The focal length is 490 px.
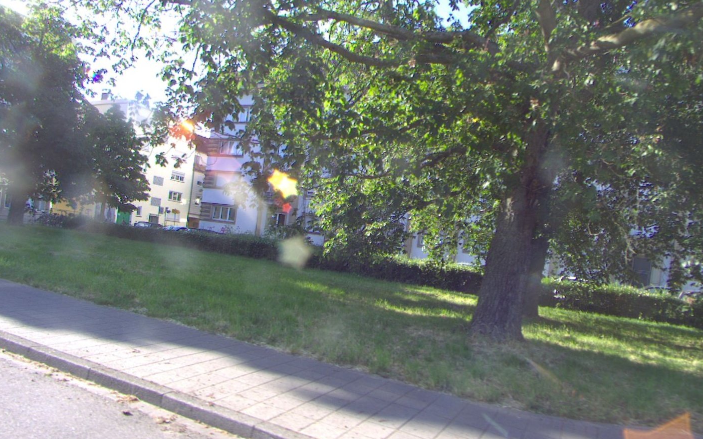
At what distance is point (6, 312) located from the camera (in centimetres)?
667

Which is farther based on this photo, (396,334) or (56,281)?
(56,281)

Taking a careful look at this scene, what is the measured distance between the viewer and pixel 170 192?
228 ft

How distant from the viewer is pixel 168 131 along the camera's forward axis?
857 cm

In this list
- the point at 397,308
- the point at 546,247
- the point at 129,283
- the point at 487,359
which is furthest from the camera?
the point at 546,247

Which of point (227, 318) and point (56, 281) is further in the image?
point (56, 281)

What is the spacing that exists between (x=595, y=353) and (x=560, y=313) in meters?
10.9

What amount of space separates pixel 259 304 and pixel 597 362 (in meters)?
6.09

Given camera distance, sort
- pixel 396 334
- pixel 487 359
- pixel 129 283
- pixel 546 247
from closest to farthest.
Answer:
pixel 487 359
pixel 396 334
pixel 129 283
pixel 546 247

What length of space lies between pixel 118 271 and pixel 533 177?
9.72m

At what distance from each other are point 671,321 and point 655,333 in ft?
14.7

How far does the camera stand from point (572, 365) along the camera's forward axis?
7.12 m

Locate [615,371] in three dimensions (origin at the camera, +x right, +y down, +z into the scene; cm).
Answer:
(382, 212, 702)

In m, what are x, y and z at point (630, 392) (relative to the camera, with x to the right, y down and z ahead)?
(3.43, 2.05, 5.92)

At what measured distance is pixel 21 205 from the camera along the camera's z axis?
26773mm

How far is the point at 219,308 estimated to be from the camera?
7793 mm

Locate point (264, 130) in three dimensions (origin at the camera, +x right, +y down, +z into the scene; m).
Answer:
(-1.57, -1.53, 9.10)

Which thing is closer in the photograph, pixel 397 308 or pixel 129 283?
pixel 129 283

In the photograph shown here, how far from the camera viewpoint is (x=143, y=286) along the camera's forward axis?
9.83 metres

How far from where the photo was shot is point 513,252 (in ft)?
27.8

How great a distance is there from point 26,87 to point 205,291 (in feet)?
67.5

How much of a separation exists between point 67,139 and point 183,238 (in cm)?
794

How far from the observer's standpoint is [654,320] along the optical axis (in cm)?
1858
